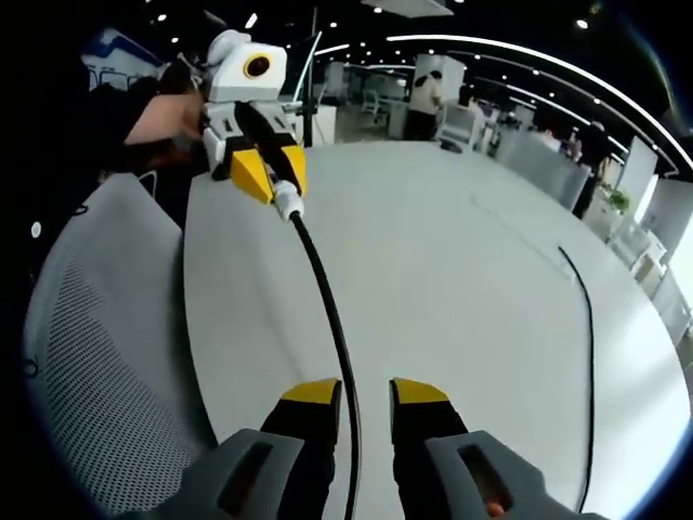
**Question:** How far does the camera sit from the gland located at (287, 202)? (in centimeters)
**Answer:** 14.6 centimeters.

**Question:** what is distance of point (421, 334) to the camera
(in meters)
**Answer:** 0.224 meters.

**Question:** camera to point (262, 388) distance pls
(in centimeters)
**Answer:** 17.0 centimeters.

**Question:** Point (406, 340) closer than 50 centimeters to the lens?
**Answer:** Yes.

